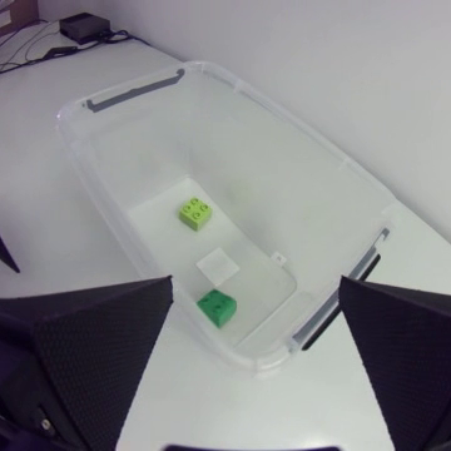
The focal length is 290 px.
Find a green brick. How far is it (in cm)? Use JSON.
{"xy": [216, 305], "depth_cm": 28.7}
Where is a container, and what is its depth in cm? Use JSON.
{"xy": [177, 137], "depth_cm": 35.3}
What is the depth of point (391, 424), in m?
0.060
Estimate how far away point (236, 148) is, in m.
0.344
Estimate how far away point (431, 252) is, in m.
0.438
